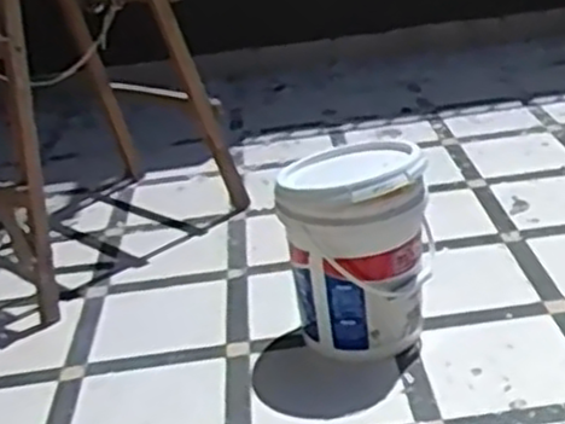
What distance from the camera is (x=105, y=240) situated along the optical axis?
2324 mm

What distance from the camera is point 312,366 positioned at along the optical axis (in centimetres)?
177.0

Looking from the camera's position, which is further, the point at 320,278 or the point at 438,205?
the point at 438,205

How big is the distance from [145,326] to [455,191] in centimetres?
93.3

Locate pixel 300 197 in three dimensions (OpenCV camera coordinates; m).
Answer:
(0.033, -0.027, 1.648)

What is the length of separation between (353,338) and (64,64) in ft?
3.71

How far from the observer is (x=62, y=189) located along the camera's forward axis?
8.700ft

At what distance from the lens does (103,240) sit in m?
2.33

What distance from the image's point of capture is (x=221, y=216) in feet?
7.92

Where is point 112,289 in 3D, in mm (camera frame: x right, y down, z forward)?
(-401, 183, 2120)

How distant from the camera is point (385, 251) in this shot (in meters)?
1.66

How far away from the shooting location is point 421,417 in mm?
1576

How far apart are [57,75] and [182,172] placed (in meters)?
0.52

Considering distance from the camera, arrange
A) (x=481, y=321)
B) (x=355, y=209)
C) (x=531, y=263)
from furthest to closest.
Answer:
(x=531, y=263), (x=481, y=321), (x=355, y=209)

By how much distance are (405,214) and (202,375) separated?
532 mm

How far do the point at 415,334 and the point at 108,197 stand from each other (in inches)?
44.89

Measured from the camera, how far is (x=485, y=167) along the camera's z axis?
8.225 feet

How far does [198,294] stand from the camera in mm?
2072

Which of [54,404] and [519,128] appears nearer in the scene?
[54,404]

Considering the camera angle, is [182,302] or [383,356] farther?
[182,302]

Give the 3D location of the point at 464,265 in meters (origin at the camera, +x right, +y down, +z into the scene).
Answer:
(0.424, 0.124, 2.045)

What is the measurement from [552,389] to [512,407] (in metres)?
0.09

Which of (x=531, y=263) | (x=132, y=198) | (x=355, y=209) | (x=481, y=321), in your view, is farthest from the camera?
(x=132, y=198)
